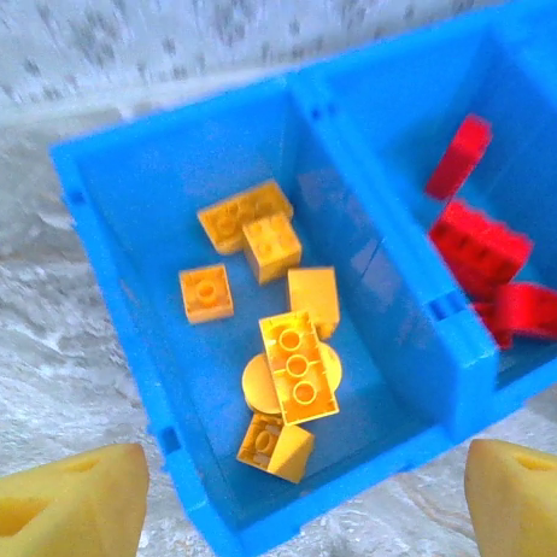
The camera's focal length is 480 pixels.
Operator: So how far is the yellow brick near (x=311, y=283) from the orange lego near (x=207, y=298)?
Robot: 7 cm.
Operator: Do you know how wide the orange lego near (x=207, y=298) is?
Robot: 3 cm.
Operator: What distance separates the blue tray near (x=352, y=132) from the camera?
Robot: 28 cm.
